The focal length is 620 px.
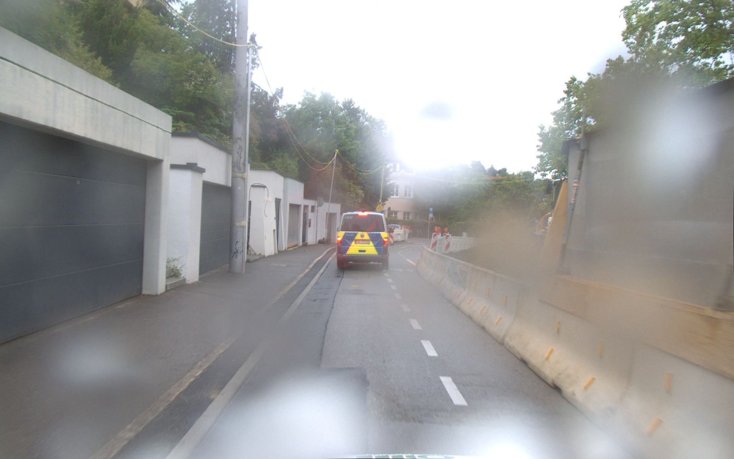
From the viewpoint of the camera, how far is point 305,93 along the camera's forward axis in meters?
50.3

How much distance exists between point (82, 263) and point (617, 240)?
6834 millimetres

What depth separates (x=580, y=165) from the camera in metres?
7.48

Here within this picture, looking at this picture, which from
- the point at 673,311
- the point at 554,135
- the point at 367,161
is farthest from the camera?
the point at 367,161

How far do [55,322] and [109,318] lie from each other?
0.77m

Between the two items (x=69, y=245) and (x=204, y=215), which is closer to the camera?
(x=69, y=245)

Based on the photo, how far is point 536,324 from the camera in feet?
24.6

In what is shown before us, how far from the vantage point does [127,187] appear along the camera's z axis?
10048mm

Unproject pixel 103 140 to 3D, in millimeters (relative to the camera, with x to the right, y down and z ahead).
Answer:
(-3601, -1082, 8234)

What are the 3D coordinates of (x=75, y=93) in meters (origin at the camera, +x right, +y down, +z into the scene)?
(-3.58, -1.51, 7.42)

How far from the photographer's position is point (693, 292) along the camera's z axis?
14.6 feet

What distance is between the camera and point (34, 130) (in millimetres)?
7126

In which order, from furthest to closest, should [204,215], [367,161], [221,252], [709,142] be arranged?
[367,161], [221,252], [204,215], [709,142]

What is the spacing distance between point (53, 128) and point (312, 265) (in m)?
14.5

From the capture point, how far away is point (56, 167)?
7.68m

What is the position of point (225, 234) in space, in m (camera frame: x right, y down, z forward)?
(-4.37, 0.24, 18.31)

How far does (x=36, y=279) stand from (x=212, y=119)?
2445cm

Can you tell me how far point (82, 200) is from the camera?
332 inches

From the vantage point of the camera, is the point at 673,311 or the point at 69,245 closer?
the point at 673,311

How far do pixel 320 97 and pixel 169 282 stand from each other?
40795 mm

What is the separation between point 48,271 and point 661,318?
683cm

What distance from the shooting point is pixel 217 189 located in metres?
16.9

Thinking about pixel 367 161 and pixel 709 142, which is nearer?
pixel 709 142
